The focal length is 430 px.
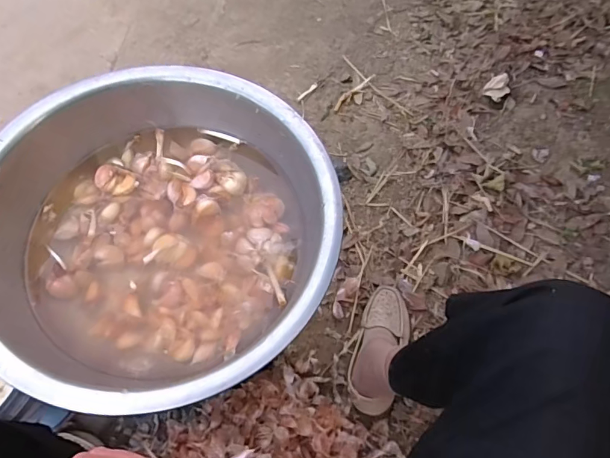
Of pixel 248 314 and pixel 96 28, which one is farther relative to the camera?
pixel 96 28

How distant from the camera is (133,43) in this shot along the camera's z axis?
47.50 inches

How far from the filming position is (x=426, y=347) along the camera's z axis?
0.570 metres

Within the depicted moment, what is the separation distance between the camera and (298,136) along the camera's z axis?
1.630ft

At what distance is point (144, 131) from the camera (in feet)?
1.874

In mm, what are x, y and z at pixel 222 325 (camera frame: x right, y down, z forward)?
(-93, 108, 475)

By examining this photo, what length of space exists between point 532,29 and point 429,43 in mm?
249

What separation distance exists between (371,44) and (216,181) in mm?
866

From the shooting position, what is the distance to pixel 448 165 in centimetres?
98.9

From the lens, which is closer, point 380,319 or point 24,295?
point 24,295

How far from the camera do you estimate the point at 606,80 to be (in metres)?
0.987

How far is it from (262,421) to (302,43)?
99.6 cm

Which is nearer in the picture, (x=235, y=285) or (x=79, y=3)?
(x=235, y=285)

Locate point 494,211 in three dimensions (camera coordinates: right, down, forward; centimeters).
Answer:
(39.9, -3.8, 92.0)

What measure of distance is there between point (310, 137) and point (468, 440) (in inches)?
13.51

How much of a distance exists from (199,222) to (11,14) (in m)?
1.190

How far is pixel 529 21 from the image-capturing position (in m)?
1.119

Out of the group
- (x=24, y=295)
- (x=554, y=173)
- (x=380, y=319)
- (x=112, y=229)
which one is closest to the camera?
(x=24, y=295)

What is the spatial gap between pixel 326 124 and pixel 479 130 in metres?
0.362

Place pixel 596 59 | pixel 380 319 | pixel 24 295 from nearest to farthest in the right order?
pixel 24 295 → pixel 380 319 → pixel 596 59

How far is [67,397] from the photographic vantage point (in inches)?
13.98

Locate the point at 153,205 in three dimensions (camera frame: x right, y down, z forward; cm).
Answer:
(-19.1, -3.0, 53.2)

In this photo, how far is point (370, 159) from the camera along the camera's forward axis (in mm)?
1036
